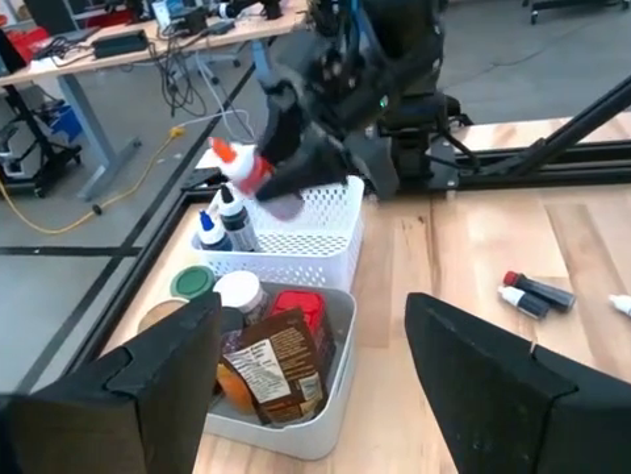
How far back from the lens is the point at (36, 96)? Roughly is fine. 270 centimeters
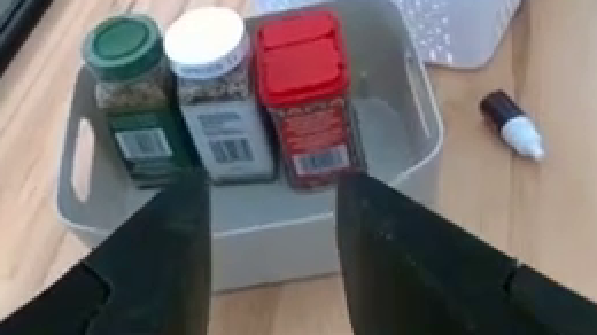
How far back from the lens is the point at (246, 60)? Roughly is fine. 40 centimeters
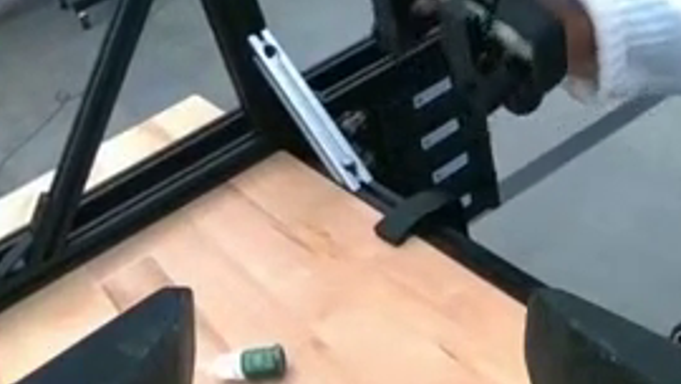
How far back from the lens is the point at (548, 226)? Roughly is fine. 183 centimeters
